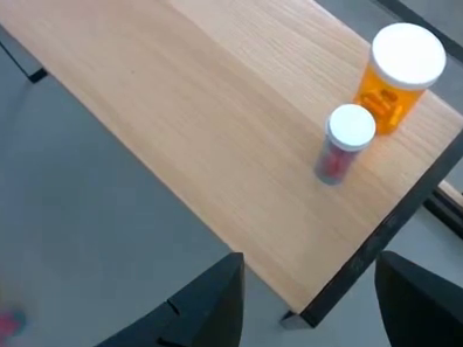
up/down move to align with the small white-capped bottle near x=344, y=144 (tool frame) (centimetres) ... 1.6 up
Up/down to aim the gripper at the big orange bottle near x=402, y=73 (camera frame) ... up
